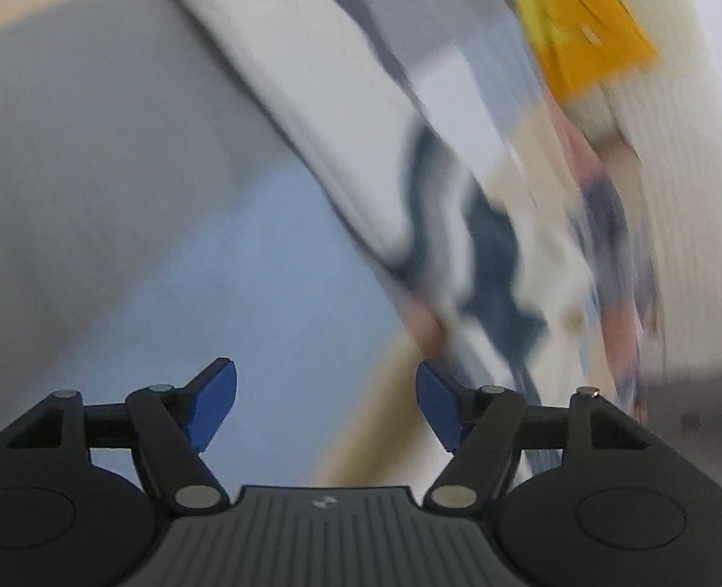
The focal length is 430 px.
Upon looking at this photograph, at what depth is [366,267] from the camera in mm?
350

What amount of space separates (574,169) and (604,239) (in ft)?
0.623

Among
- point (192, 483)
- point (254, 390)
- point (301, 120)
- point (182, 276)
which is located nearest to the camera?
point (192, 483)

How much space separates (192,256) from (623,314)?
3.594 feet

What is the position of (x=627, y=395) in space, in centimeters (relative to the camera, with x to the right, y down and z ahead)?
(83.1, 32.7, 114.9)

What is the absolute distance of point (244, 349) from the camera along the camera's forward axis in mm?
255

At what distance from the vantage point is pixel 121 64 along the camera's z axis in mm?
201

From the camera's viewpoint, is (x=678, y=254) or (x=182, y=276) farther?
(x=678, y=254)

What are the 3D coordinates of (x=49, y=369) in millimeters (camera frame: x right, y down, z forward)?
(-145, 38, 165)

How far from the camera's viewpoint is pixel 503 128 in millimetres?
636

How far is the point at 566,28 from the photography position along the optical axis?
0.802 m

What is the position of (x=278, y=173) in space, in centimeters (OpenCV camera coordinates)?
(-5.6, -8.2, 28.7)

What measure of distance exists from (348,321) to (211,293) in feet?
0.383

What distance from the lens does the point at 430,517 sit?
59mm

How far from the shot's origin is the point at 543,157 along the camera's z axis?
0.762 meters

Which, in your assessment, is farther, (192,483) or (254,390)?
(254,390)

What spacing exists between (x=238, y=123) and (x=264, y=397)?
178 millimetres

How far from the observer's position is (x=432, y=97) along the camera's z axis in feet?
1.530

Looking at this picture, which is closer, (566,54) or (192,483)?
(192,483)

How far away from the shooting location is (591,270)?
0.940 metres

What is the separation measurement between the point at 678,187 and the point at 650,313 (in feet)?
1.406

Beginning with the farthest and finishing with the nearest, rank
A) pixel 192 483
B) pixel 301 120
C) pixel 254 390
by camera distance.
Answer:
pixel 301 120
pixel 254 390
pixel 192 483

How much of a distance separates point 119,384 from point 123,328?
2.9cm
